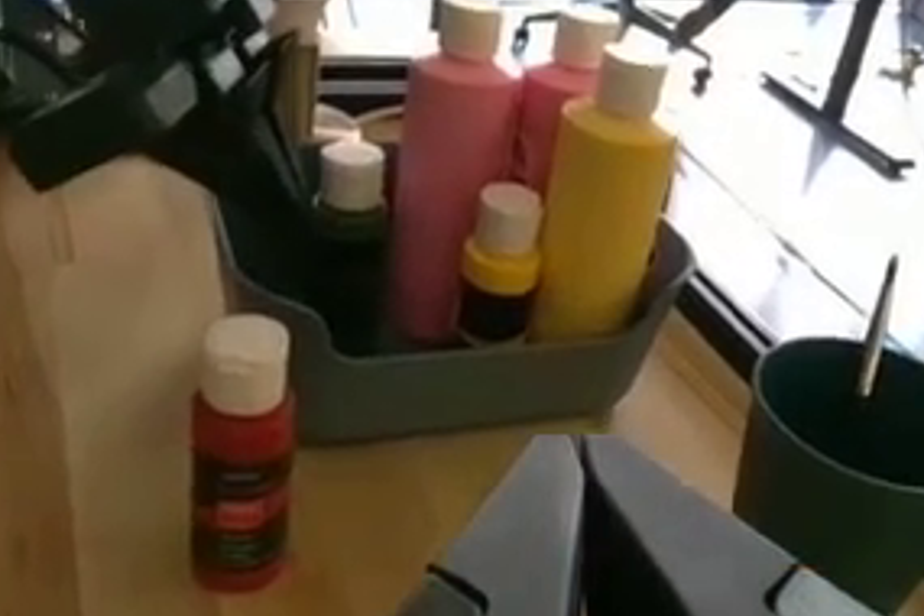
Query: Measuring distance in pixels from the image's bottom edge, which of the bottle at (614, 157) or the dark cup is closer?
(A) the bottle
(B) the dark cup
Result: B
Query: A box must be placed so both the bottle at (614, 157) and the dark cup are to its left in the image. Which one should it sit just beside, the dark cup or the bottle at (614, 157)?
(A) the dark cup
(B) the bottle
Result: A
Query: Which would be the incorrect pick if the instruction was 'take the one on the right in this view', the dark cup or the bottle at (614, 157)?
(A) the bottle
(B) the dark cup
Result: A
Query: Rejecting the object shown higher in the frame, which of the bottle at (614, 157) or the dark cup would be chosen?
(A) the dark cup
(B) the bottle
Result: A
